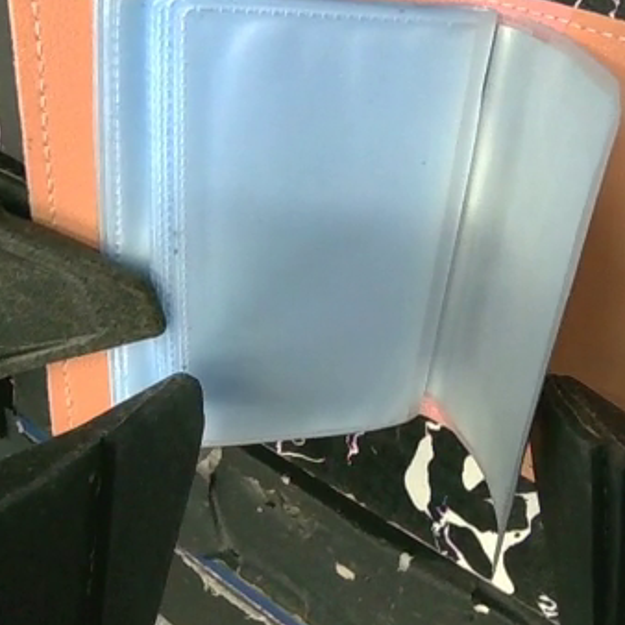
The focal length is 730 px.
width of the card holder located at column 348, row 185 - 3 in
